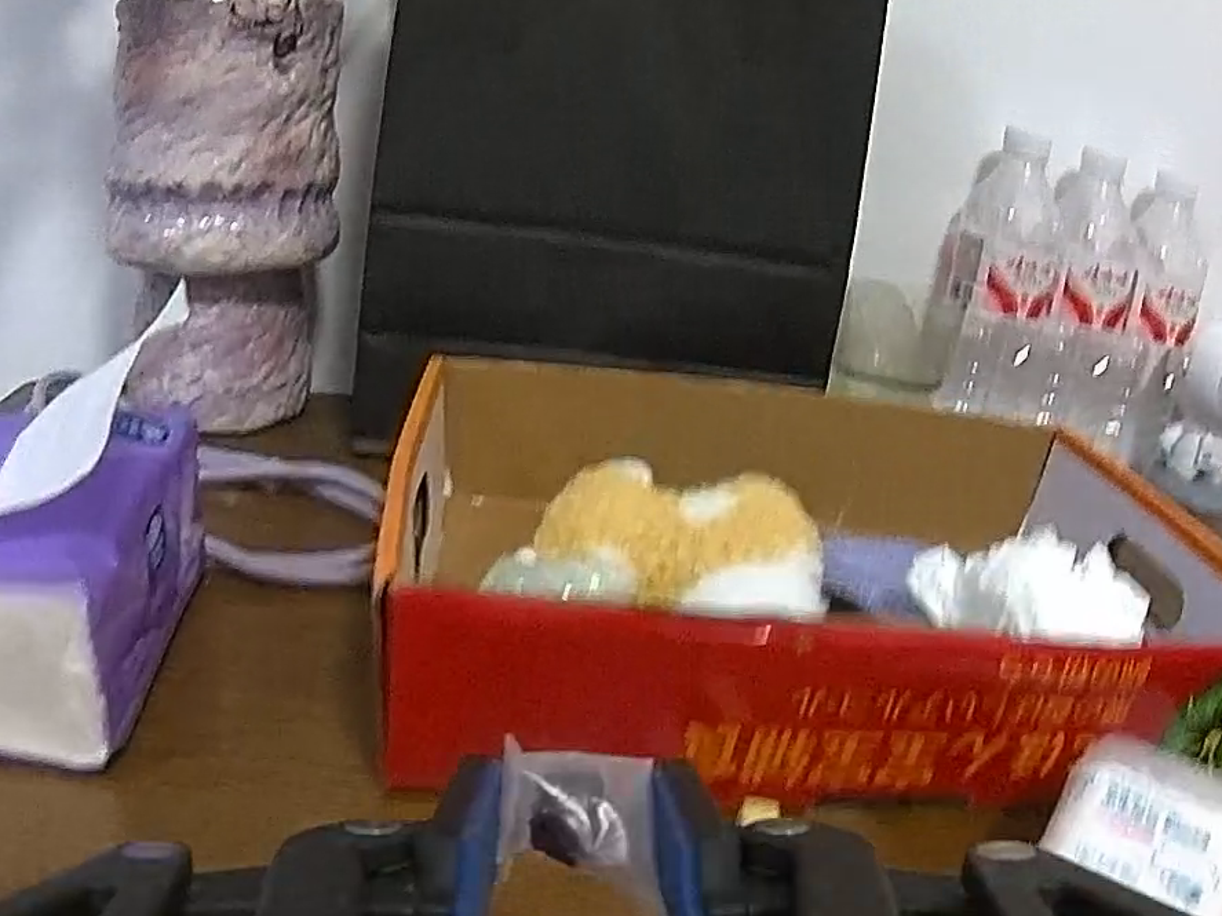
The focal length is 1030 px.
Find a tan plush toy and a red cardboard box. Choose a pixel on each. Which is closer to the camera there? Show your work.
Tan plush toy: pixel (730, 547), depth ≈ 34.4 cm
Red cardboard box: pixel (861, 710), depth ≈ 29.3 cm
Depths: 29.3 < 34.4
Closer to the camera: red cardboard box
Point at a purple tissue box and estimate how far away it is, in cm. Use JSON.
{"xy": [26, 648], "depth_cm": 26.5}
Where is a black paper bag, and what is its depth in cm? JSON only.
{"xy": [624, 94], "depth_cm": 49.4}
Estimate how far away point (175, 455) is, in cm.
35.1
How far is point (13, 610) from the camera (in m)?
0.260
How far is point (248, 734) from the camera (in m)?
0.317
